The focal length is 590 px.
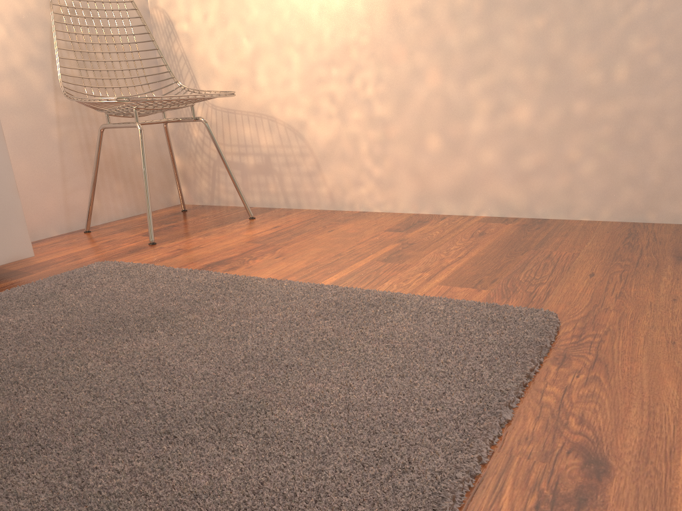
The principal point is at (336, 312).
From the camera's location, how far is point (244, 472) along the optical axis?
26.9 inches

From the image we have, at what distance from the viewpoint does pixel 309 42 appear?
85.1 inches

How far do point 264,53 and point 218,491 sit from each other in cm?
202

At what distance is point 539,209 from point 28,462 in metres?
1.69

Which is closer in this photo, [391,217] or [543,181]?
[543,181]

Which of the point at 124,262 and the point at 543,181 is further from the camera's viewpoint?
the point at 543,181

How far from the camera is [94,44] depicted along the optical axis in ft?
7.47

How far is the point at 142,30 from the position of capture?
2465 millimetres

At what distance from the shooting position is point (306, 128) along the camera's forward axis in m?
2.29

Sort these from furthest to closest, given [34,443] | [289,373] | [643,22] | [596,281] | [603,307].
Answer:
[643,22] → [596,281] → [603,307] → [289,373] → [34,443]

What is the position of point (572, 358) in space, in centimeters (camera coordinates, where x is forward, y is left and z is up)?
(96, -38, -7)

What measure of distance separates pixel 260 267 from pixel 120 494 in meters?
1.00

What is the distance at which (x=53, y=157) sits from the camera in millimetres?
2190

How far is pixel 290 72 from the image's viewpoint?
7.35 ft

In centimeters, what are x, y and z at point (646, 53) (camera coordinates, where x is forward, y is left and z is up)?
(165, -87, 73)

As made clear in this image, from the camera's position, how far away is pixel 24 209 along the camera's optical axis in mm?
2117

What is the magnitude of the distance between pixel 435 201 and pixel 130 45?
1.43 metres

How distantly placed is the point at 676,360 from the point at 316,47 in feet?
5.67

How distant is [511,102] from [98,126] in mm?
1575

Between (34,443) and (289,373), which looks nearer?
(34,443)

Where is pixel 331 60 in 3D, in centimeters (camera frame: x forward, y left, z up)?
(214, 2, 92)

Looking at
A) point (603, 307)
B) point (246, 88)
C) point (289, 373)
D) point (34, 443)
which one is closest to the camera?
point (34, 443)

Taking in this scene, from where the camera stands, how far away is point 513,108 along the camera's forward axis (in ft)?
6.16
